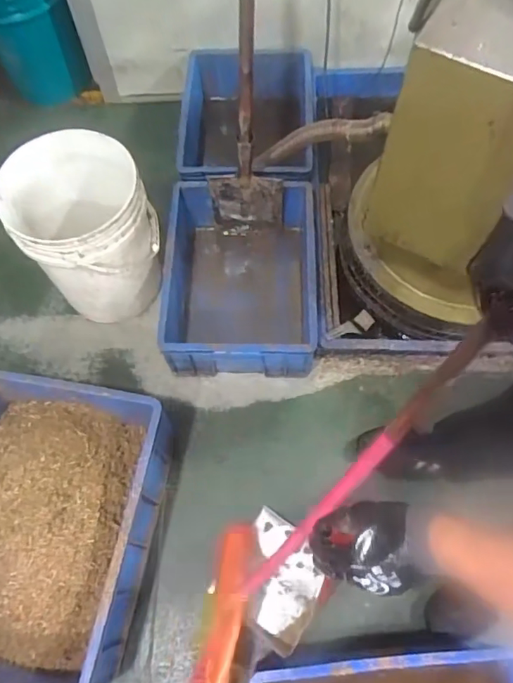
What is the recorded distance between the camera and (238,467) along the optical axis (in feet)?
3.781

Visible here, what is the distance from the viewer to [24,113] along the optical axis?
5.433ft

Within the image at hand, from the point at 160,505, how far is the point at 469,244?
0.810 metres

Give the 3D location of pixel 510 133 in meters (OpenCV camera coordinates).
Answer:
(0.317, -0.259, 0.651)

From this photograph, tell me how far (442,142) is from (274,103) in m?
1.072

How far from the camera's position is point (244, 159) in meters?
1.186

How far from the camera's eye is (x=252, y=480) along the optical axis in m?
1.155

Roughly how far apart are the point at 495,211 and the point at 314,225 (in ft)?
2.135

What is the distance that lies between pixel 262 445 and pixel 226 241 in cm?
59.6

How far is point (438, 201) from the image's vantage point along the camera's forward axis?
79.3 cm

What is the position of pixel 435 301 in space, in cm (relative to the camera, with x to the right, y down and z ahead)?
(39.6, -8.9, 114.1)

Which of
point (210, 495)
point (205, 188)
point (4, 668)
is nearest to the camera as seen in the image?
point (4, 668)

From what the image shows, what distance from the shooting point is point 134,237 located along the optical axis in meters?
1.114

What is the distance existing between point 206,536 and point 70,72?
4.685 feet

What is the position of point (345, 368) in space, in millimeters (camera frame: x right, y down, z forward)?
(223, 68, 1275)

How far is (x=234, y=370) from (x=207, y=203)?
1.518 feet

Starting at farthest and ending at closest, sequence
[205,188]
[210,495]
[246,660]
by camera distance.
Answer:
[205,188]
[210,495]
[246,660]

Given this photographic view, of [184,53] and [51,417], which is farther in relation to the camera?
[184,53]

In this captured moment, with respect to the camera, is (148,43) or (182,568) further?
(148,43)

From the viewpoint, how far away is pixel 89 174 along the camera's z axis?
1171mm

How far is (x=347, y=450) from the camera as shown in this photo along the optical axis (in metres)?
1.169

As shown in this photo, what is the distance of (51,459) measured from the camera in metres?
0.969

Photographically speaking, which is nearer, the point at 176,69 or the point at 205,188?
the point at 205,188
